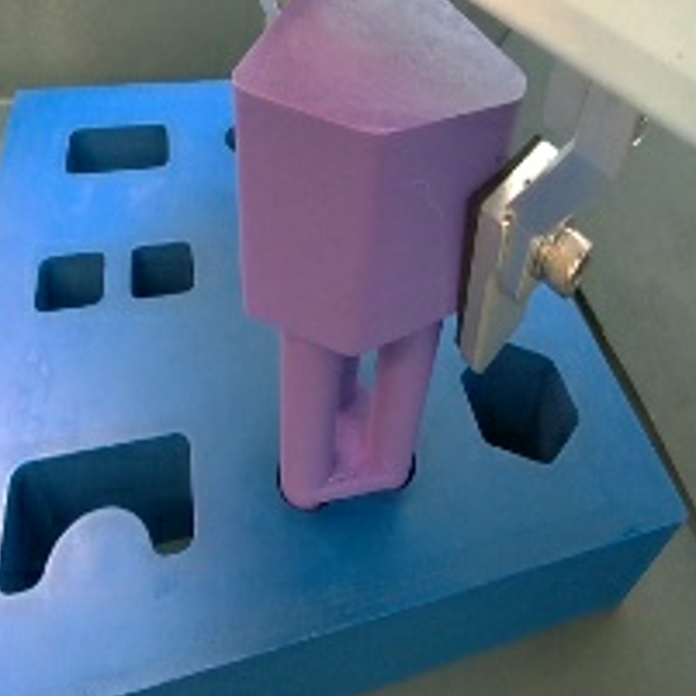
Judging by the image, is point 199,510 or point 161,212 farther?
point 161,212

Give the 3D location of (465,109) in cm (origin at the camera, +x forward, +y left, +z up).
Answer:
(10.2, -2.3, 3.4)

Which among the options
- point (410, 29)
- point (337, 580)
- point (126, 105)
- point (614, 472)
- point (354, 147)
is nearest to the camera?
point (354, 147)

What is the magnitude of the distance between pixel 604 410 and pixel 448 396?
2.36 inches

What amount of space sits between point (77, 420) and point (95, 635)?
5.6cm

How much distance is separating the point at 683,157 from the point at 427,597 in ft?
0.790

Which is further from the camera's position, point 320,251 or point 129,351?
point 129,351

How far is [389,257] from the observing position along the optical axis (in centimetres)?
10.9

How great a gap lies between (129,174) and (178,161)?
0.072 ft

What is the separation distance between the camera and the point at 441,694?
0.621ft

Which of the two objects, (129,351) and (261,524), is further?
(129,351)

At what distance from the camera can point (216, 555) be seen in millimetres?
157

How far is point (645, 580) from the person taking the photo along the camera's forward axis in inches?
8.56

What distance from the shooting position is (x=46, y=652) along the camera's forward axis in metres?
0.140

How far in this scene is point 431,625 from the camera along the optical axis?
0.544ft

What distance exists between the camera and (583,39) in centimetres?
6.9

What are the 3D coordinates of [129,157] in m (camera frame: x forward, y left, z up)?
(0.273, 0.108, 0.071)

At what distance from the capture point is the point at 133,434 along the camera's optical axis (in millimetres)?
177

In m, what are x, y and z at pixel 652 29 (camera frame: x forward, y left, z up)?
(0.064, -0.037, 0.029)

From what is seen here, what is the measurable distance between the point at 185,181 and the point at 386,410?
0.143 metres

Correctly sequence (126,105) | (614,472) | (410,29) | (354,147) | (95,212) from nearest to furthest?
(354,147) < (410,29) < (614,472) < (95,212) < (126,105)

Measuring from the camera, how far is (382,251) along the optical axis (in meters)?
0.108

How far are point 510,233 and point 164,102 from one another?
0.748 feet
